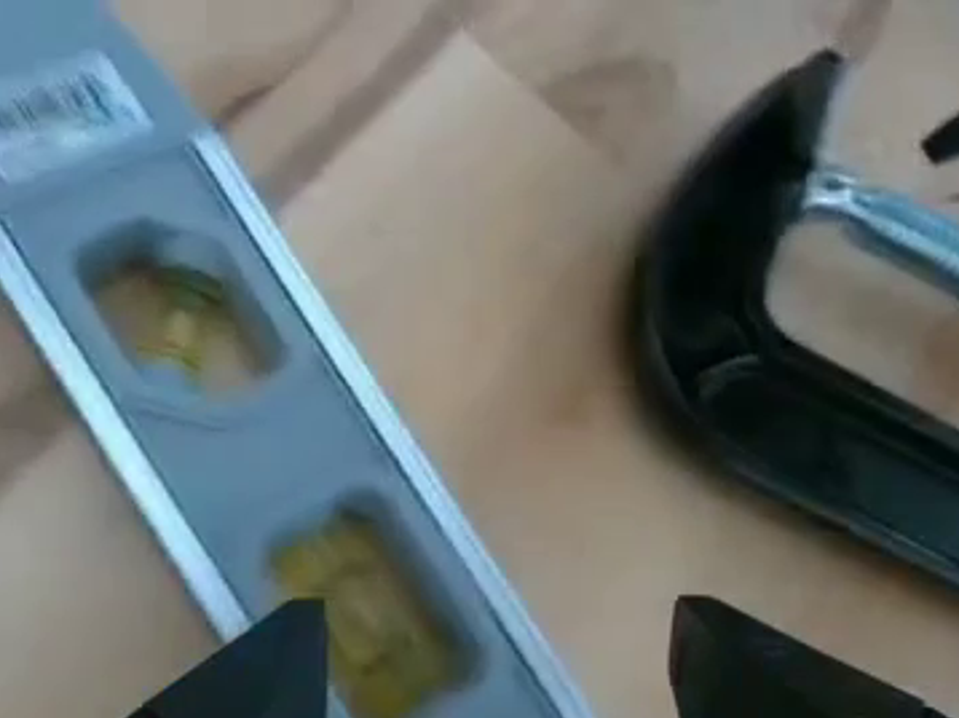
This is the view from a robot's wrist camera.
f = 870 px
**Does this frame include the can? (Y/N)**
N

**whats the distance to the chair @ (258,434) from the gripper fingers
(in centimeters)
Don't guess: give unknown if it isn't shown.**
unknown

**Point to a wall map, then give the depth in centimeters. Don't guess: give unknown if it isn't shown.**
unknown

